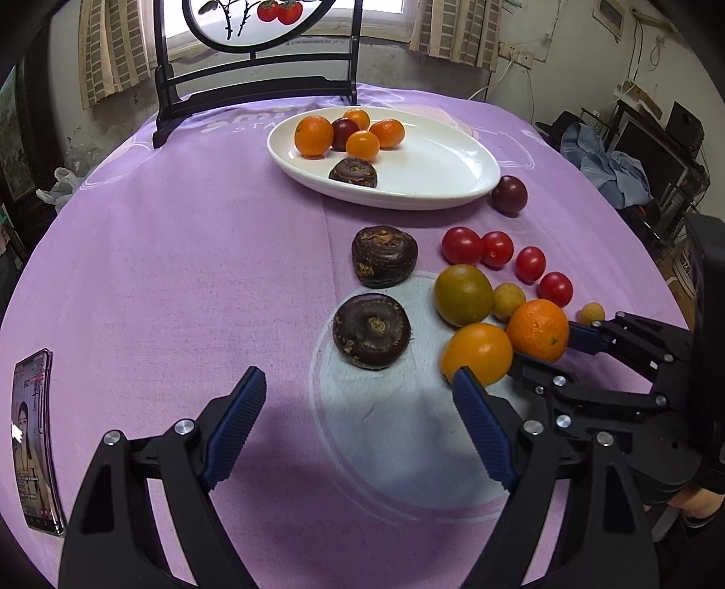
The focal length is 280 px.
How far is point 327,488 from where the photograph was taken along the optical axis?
0.370 ft

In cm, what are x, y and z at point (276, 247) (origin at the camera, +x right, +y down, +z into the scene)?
(-6.1, -3.8, 20.1)

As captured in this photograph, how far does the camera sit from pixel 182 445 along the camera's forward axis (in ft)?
0.20

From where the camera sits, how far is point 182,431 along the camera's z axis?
0.214 feet

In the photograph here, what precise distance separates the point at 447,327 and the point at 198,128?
0.48 meters

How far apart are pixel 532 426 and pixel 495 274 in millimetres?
160

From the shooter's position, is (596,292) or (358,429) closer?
(358,429)

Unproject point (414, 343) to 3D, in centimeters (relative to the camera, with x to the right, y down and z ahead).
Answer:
(3.4, 2.7, 16.5)

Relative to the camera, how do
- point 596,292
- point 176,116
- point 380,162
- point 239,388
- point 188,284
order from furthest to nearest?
point 176,116 > point 380,162 > point 596,292 > point 188,284 > point 239,388

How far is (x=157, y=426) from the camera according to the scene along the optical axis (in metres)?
0.12

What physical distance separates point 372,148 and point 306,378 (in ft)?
0.76

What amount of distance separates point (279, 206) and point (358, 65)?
985mm

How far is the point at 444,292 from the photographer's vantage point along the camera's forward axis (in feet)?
0.52

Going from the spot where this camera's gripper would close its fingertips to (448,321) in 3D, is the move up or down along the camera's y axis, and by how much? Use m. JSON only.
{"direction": "up", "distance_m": 0.020}

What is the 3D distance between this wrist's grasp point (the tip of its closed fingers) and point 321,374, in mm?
29

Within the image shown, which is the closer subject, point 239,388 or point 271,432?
point 239,388

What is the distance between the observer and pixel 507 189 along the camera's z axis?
0.24 meters

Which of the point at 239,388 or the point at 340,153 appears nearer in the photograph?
the point at 239,388

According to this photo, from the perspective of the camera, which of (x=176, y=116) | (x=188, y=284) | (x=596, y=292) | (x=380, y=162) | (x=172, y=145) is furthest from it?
(x=176, y=116)

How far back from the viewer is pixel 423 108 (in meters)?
0.41

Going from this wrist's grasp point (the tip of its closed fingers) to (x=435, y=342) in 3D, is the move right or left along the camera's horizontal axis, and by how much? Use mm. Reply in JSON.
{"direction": "right", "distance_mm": 48}

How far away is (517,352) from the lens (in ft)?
0.46

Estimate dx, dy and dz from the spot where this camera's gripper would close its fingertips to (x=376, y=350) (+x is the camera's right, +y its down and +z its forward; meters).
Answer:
(0.010, -0.008, 0.012)

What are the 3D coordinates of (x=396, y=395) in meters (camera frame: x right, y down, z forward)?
(0.021, 0.053, 0.145)

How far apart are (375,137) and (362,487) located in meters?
0.30

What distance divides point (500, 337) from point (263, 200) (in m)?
0.22

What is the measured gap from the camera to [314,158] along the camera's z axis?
274 mm
